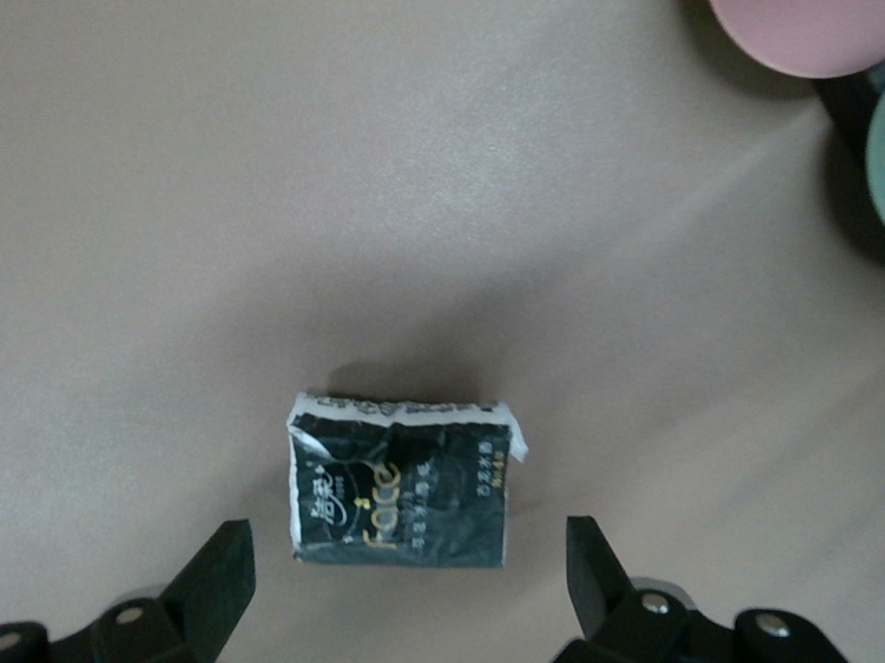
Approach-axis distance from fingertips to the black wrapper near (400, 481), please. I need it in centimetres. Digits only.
1.6
